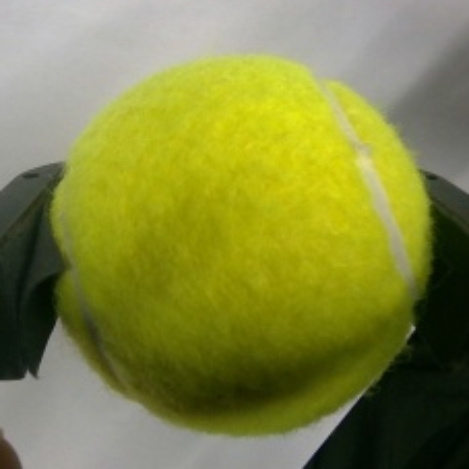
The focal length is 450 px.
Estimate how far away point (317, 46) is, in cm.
17.5
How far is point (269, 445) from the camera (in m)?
0.187
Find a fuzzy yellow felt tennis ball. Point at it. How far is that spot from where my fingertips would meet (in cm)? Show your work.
Where the fingertips would meet: pixel (224, 202), depth ≈ 10.8 cm
Fuzzy yellow felt tennis ball: pixel (238, 242), depth ≈ 5.2 cm
Ahead = object depth - fingertip depth = 5.2 - 10.8 = -5.6 cm
Right of the fingertips ≈ -0.1 cm
Down from the fingertips ≈ 0.7 cm
Total distance = √(ahead² + right² + down²) = √((-5.6)² + (-0.1)² + 0.7²) = 5.6 cm
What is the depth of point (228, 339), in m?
0.054
